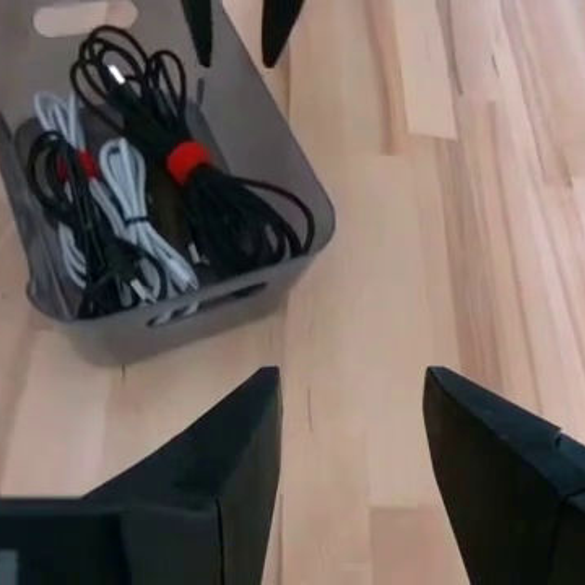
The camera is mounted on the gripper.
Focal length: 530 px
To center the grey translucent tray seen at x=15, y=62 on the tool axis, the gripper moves eighteen centimetres left and eight centimetres up.
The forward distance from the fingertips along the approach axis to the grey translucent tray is twenty-two centimetres.
